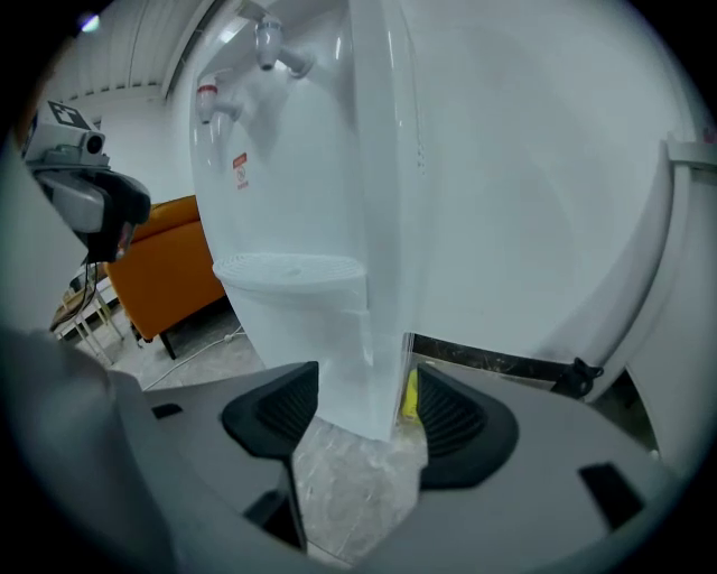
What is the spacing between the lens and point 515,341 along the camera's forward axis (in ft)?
1.251

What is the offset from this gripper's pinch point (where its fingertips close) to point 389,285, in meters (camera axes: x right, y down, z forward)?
(0.026, -0.051, 0.014)

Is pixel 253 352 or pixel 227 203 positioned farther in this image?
pixel 253 352

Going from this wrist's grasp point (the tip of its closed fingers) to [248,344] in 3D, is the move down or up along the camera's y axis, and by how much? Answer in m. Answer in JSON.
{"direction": "down", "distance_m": 0.217}

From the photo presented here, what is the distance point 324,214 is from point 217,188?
0.191m

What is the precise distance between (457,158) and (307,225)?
0.352 meters

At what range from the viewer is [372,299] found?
130 millimetres

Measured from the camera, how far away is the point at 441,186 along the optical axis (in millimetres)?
325

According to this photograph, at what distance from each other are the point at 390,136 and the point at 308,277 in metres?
0.112

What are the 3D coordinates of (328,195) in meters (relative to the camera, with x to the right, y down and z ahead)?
(-0.030, -0.076, 0.136)

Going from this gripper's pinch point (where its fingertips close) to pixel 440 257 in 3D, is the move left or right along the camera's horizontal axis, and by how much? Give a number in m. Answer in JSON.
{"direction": "right", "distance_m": 0.201}

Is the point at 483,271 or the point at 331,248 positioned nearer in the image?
the point at 331,248

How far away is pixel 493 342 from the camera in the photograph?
1.371 feet

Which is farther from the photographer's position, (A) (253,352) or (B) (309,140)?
(A) (253,352)

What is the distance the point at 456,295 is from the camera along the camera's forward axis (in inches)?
16.47

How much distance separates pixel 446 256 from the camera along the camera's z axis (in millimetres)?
389

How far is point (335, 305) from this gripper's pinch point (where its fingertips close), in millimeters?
51

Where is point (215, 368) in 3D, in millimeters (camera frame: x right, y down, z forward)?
(-593, 345, 509)

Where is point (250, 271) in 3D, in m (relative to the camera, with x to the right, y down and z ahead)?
(-0.115, -0.011, 0.154)

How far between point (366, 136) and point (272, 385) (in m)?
0.136

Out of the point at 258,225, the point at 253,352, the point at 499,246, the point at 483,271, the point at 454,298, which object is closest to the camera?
the point at 258,225

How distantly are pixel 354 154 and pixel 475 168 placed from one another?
325 mm

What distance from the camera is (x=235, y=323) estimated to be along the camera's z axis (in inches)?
29.56

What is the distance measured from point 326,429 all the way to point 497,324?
550 mm

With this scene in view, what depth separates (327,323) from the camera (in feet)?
0.551

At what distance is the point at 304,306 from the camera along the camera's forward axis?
0.145 meters

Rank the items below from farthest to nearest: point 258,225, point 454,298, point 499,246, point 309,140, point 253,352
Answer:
point 253,352 > point 454,298 > point 499,246 > point 258,225 > point 309,140
